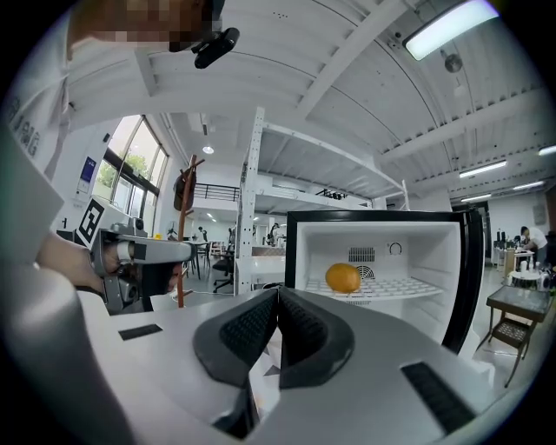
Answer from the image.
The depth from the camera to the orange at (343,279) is 259 millimetres.
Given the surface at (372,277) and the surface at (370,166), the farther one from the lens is the surface at (370,166).
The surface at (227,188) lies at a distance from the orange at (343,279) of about 6879 millimetres.
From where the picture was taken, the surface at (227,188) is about 6293 millimetres away.
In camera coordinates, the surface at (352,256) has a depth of 395 millimetres.
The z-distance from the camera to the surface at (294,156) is 995 millimetres.
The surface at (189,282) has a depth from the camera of 2096 millimetres.
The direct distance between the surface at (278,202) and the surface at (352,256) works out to 527 millimetres.
